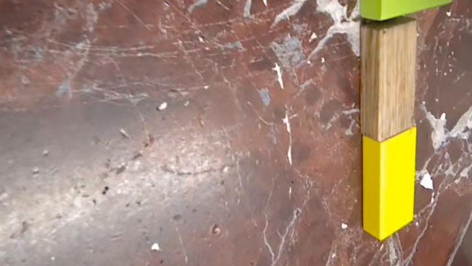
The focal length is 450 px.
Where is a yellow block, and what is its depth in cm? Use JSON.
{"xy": [386, 156], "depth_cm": 24.8}
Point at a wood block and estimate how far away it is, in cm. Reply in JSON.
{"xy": [386, 93], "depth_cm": 23.7}
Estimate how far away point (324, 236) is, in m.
0.255
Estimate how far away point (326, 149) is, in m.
0.241
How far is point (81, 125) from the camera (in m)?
0.163
